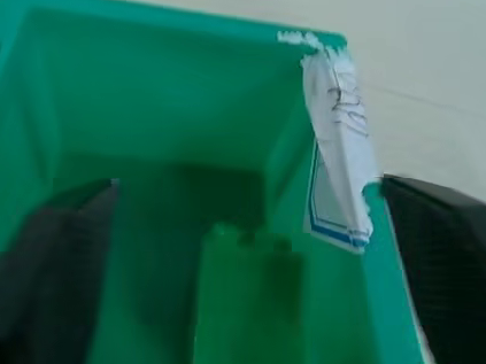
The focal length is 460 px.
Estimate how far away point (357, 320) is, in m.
0.114
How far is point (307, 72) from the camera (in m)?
0.158
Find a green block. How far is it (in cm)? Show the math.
Position in the image: (251, 277)
Edge pixels: (198, 297), (301, 303)
Span in the image = sqrt((301 - 198)^2 + (303 - 297)^2) = 103 px
Real span: about 3.4 cm
Depth = focal length * real span / span in the image = 460 * 3.4 / 103 = 15.2 cm
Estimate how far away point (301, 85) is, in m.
0.172
